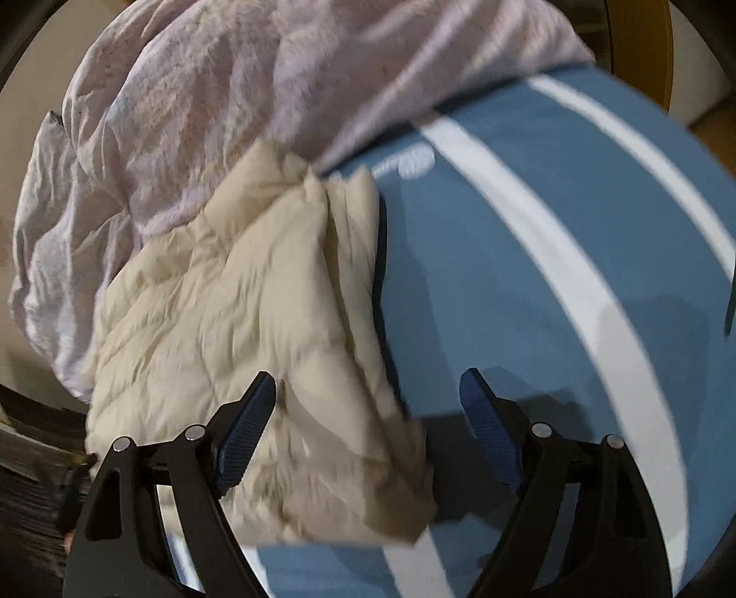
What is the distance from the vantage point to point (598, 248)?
0.115 metres

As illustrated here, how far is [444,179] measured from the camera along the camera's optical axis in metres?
0.179

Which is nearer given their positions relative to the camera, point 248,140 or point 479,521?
point 479,521

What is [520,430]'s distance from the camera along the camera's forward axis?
69mm

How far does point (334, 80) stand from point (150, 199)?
233mm

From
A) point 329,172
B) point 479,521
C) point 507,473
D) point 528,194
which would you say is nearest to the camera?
point 507,473

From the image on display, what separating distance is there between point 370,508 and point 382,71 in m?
0.269

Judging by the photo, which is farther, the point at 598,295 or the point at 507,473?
the point at 598,295

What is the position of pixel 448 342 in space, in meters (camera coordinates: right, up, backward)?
(0.040, -0.023, -0.138)

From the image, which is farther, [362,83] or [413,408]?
[362,83]

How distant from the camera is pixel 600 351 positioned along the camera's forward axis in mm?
99

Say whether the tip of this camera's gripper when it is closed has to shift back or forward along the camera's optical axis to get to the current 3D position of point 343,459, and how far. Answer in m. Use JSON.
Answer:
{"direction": "back", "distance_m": 0.033}

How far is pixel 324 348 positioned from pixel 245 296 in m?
0.072

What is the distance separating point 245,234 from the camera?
7.37 inches

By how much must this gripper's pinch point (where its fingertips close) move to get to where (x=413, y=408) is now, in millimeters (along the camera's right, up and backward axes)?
(21, -19, -4)

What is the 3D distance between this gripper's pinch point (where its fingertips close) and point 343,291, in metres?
0.043

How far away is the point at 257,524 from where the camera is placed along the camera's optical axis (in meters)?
0.111

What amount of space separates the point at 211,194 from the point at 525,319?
0.915 ft

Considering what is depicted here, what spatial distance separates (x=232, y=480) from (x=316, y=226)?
4.92 inches

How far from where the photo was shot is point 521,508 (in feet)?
0.139

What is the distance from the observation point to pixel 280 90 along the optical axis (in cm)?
17.1

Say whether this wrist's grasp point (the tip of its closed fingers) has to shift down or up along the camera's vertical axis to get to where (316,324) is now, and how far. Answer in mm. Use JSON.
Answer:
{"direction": "up", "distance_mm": 25}

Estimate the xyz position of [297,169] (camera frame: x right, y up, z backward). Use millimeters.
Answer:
(-52, 94, -189)

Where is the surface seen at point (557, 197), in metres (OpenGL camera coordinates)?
(0.115, 0.061, -0.137)

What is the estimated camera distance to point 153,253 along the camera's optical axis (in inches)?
7.82

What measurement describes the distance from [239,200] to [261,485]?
18.3cm

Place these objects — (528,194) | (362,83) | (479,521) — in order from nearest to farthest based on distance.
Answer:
(479,521), (528,194), (362,83)
